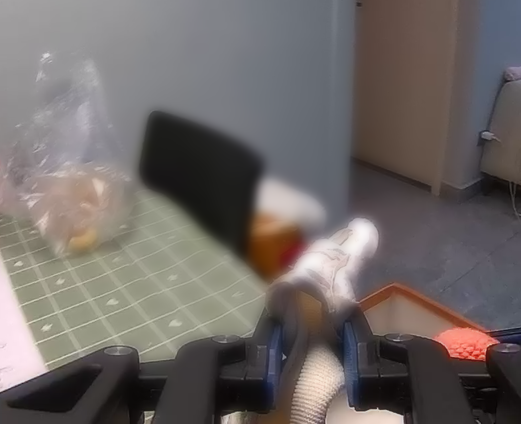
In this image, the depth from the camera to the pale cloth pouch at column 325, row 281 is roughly 137 millimetres.
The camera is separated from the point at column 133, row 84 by 1129 millimetres.
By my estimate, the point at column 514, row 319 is 1632 millimetres from the camera.
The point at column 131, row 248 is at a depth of 766 millimetres.
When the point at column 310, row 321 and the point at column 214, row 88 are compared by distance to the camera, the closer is the point at column 310, row 321.
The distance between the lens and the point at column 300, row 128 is 1531 millimetres.
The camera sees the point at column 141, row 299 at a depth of 647 millimetres.
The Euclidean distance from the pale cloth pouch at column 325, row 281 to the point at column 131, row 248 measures 668 millimetres.
